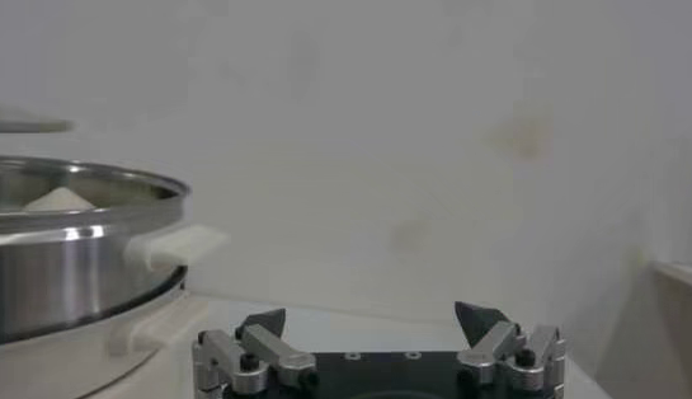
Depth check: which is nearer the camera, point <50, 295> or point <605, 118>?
point <50, 295>
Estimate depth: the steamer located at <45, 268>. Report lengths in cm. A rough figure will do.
25 centimetres
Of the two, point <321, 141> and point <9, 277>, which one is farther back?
point <321, 141>
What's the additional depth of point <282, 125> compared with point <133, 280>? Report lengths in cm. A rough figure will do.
37 centimetres
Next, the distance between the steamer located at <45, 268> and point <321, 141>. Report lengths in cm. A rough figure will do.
46 centimetres
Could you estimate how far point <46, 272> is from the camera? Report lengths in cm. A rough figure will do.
25 centimetres
